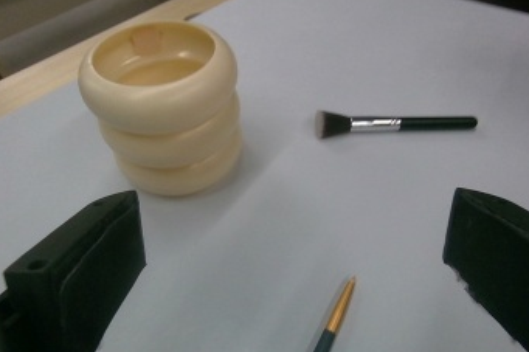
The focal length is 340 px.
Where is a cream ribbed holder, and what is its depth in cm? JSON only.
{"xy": [159, 70], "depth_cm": 25.9}
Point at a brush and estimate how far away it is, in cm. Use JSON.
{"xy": [334, 123], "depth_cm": 29.5}
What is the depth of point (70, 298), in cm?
6.2
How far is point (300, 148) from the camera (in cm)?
29.6
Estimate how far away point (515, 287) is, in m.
0.070
